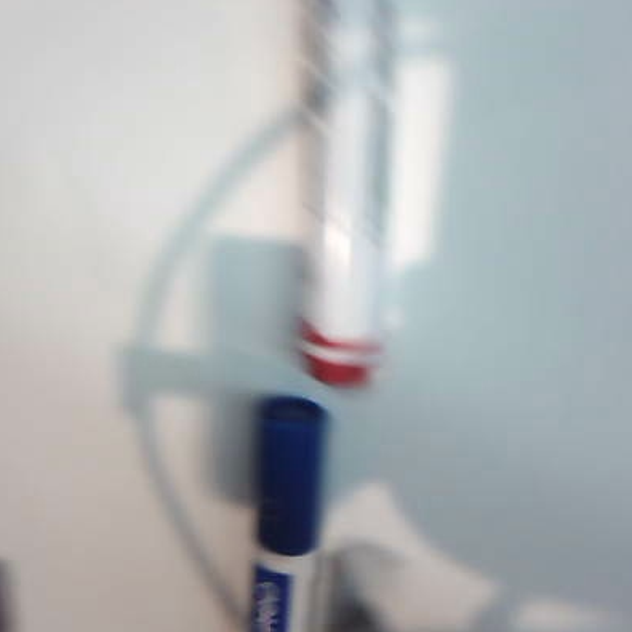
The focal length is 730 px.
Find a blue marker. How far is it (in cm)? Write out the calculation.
Location: (292, 423)
Endpoints: (258, 528), (317, 531)
Span in the image = √((317 − 258)² + (531 − 528)²) = 59 px
Actual span ≈ 1.3 cm
Depth = focal length × actual span ÷ span in the image = 730 × 1.3 ÷ 59 = 16.1 cm
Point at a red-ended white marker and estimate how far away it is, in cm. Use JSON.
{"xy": [351, 10], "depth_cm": 12.4}
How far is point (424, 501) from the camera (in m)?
0.154
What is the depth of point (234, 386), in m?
0.159
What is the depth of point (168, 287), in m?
0.156
